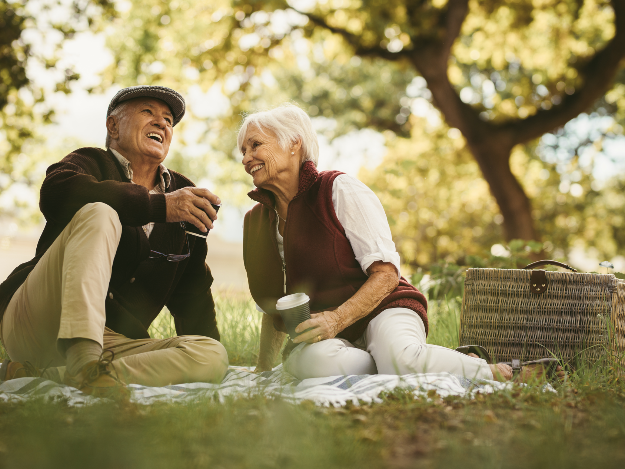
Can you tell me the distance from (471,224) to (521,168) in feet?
8.41

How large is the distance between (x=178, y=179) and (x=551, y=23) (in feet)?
33.4

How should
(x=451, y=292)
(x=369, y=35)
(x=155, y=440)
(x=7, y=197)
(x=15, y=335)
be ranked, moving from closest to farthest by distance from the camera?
(x=155, y=440) → (x=15, y=335) → (x=451, y=292) → (x=369, y=35) → (x=7, y=197)

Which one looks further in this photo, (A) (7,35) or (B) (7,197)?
(B) (7,197)

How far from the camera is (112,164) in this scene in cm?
290

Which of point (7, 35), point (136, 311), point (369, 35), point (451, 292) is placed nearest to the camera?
point (136, 311)

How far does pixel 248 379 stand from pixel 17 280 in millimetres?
1256

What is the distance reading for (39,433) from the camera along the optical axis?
149 centimetres

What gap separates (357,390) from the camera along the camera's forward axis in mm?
2235

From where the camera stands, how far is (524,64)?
11.7 m

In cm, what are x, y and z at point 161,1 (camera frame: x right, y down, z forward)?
(-290, -447, 1010)

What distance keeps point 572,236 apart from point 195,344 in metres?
17.3

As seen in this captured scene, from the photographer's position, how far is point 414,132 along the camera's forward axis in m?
14.7

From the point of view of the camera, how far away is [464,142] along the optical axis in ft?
41.5

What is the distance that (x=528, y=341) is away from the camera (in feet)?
9.93

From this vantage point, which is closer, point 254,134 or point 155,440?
point 155,440

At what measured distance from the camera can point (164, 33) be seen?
10.9m

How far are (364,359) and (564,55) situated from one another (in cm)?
1036

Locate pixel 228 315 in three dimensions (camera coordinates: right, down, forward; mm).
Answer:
(-738, 705, 4592)

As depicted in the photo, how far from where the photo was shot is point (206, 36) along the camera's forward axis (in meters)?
9.79

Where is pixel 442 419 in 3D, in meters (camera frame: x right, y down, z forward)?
(0.45, 0.64, 1.83)

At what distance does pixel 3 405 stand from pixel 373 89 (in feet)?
57.8
